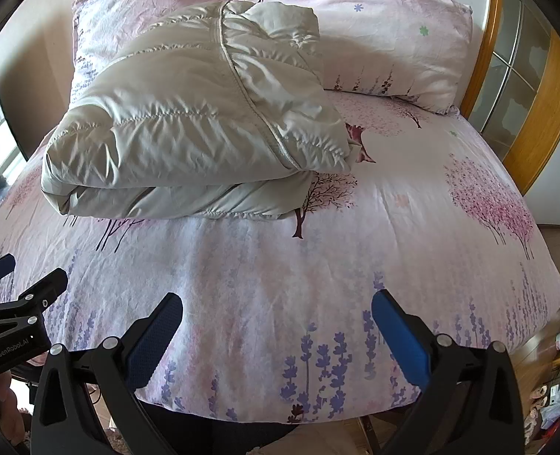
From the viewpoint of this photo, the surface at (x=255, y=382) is 12.5 centimeters away.
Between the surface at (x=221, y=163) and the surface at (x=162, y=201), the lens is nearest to the surface at (x=221, y=163).
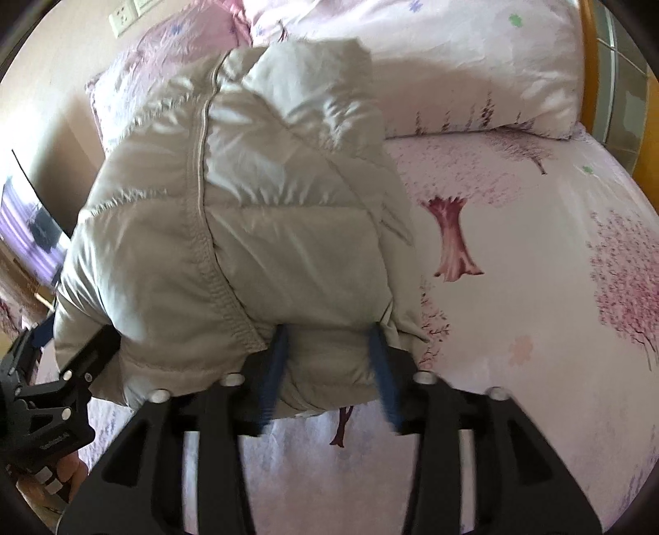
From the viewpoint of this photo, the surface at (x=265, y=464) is 12.3 centimeters away.
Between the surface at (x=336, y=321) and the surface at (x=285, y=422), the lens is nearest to the surface at (x=336, y=321).
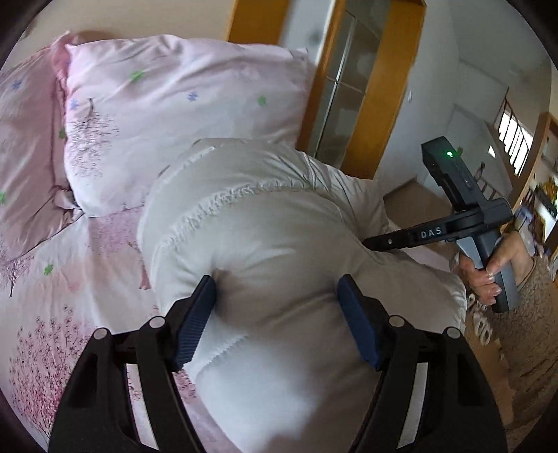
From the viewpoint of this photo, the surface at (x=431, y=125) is 170.9 centimeters away.
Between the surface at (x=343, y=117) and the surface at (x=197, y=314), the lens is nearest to the surface at (x=197, y=314).
